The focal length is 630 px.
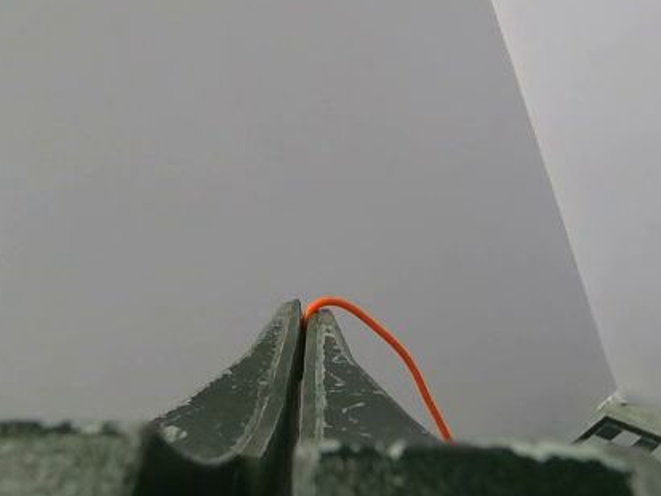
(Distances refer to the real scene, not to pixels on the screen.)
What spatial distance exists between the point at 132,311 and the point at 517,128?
26.77 inches

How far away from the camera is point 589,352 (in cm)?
116.3

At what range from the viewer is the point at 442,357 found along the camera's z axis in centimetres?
97.1

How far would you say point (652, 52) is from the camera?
85.8cm

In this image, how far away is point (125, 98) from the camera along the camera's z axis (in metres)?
0.692

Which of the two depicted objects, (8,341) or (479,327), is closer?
(8,341)

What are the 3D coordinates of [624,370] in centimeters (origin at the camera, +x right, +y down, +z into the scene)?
(55.1, 22.9, 116.5)

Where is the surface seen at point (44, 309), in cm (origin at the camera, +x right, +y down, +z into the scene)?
(-30.8, 6.6, 67.0)

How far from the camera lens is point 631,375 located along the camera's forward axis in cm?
115.6

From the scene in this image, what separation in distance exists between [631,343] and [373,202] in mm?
585

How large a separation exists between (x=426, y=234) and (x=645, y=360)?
1.670 feet

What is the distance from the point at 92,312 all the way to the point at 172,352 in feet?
0.344

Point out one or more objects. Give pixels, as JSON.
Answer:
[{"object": "thin orange cable", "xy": [396, 341]}]

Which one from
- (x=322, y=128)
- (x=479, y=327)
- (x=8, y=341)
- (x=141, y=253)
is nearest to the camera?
(x=8, y=341)

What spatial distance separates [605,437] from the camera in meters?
1.067

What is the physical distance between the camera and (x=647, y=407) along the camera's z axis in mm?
1132

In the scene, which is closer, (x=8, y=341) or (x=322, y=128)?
(x=8, y=341)

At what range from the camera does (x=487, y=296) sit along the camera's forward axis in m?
1.016
